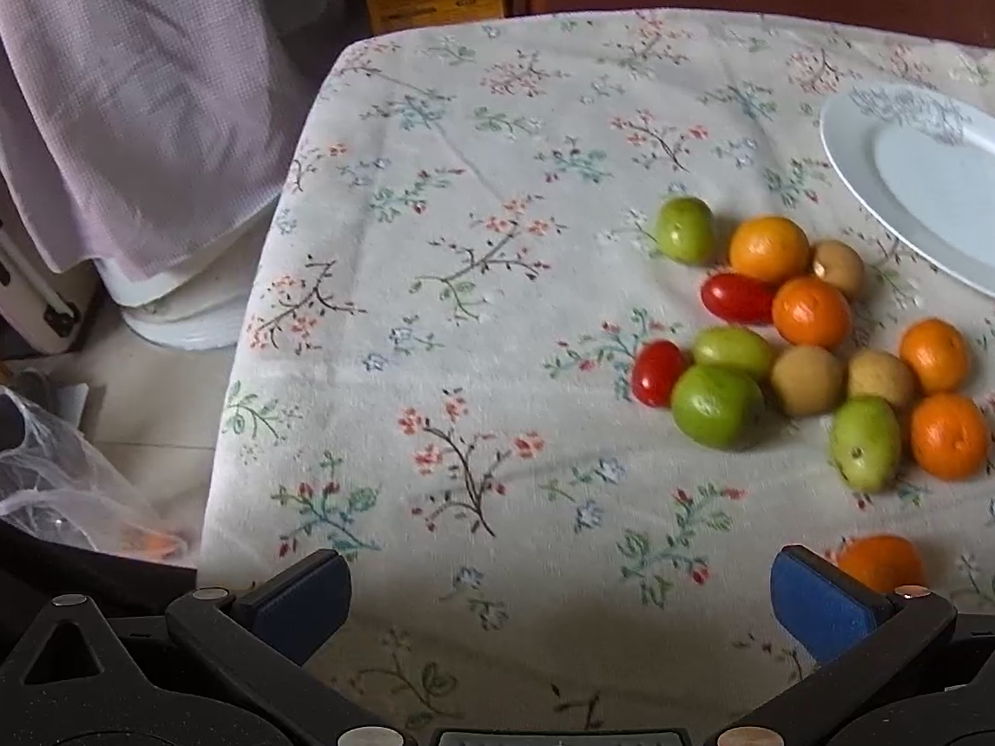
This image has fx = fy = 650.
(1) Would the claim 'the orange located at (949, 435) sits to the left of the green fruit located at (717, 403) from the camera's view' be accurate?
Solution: no
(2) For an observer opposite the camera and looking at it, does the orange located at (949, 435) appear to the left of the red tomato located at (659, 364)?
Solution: yes
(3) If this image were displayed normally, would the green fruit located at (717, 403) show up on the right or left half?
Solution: right
